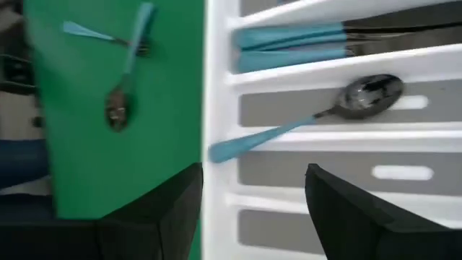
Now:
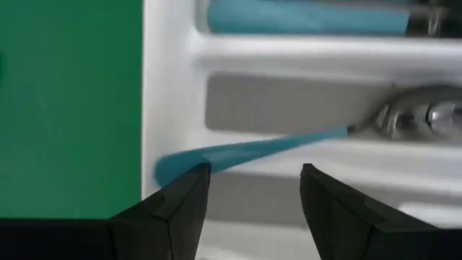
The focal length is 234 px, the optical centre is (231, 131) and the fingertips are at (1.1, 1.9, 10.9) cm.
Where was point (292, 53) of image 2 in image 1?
[283, 76]
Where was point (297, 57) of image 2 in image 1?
[286, 78]
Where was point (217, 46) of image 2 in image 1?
[243, 79]
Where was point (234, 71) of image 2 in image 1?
[253, 91]
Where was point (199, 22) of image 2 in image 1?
[233, 70]
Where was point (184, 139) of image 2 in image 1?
[225, 133]
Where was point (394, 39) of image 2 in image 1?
[339, 60]
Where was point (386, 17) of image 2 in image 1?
[331, 49]
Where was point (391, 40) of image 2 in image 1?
[337, 61]
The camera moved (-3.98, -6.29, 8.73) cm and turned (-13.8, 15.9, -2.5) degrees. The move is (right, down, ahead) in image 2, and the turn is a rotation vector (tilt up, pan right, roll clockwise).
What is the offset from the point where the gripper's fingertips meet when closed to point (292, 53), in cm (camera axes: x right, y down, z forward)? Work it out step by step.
Match in image 1: (283, 76)
Lens distortion: small
Corrected for the turn = (283, 76) rotated by (13.8, -15.9, 2.5) degrees = (222, 15)
Parallax in x = 222 - 292 = -70 px
Pixels from centre = 222 - 231 = -9 px
Depth = (focal length × move right - pixels from centre × move ahead) / parallax = (234 × (-3.98) - (-9) × 8.73) / (-70) = (-931.32 - (-78.57)) / (-70) = -852.75 / (-70) = 12.2 cm
Right of the camera = (x - centre x) × depth / focal length = (292 - 231) × 12.2 / 234 = 3.2 cm
Down from the camera = (y - centre y) × depth / focal length = (53 - 131) × 12.2 / 234 = -4.1 cm
Offset = (right, down, depth) - fingertips = (3.2, -4.1, 12.2) - (1.1, 1.9, 10.9) = (2.1, -6.0, 1.3) cm
Would closing now pinch that exact spot? no
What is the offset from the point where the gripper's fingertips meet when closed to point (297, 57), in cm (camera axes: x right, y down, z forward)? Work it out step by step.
Match in image 1: (286, 78)
Lens distortion: small
Corrected for the turn = (286, 78) rotated by (13.8, -15.9, 2.5) degrees = (225, 18)
Parallax in x = 225 - 297 = -72 px
Pixels from centre = 225 - 231 = -6 px
Depth = (focal length × move right - pixels from centre × move ahead) / parallax = (234 × (-3.98) - (-6) × 8.73) / (-72) = (-931.32 - (-52.38)) / (-72) = -878.94 / (-72) = 12.2 cm
Right of the camera = (x - centre x) × depth / focal length = (297 - 231) × 12.2 / 234 = 3.4 cm
Down from the camera = (y - centre y) × depth / focal length = (57 - 131) × 12.2 / 234 = -3.9 cm
Offset = (right, down, depth) - fingertips = (3.4, -3.9, 12.2) - (1.1, 1.9, 10.9) = (2.3, -5.8, 1.3) cm
Would closing now pinch that exact spot? no
